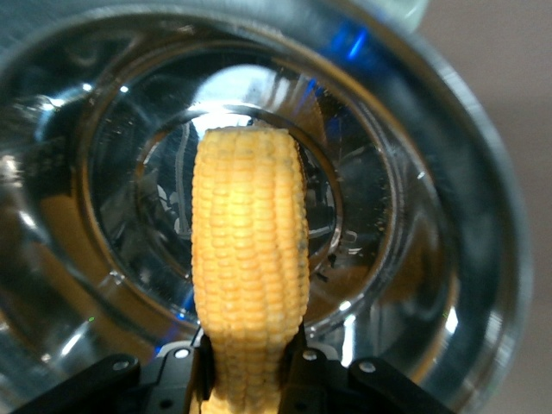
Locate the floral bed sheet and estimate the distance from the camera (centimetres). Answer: I don't see the floral bed sheet anywhere in the frame.
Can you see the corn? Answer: Yes
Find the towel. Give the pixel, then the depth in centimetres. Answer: The camera can't see the towel from here.
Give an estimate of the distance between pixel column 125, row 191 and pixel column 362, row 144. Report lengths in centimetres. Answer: 15.0 cm
